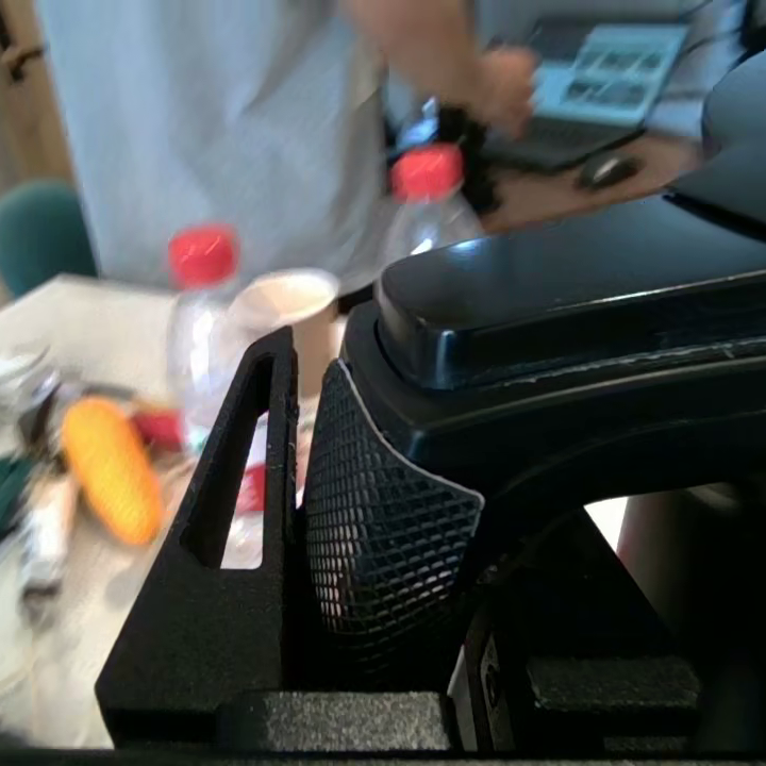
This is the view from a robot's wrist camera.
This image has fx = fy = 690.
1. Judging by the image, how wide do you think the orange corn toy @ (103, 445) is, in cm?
About 5.0cm, judging by the image.
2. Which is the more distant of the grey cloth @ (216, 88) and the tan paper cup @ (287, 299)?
The grey cloth is further.
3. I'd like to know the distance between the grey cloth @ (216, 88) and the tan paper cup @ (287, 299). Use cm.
30.6cm or so.
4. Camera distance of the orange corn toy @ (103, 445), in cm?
About 48.8cm from the camera.
